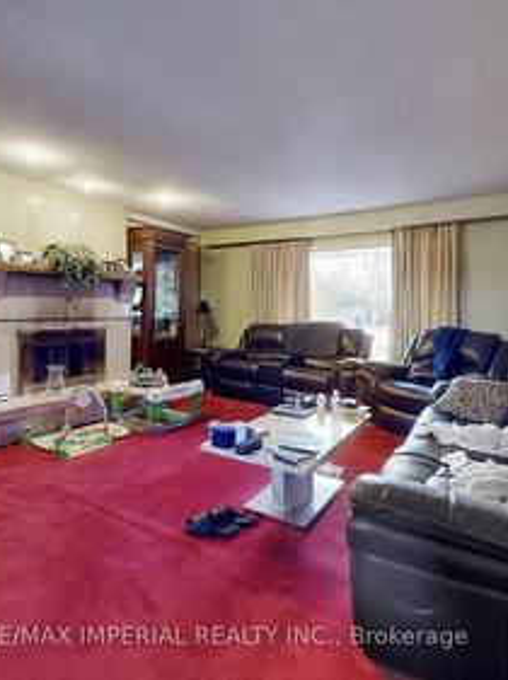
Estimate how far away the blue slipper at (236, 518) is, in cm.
229.9
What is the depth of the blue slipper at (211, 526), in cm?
220.1
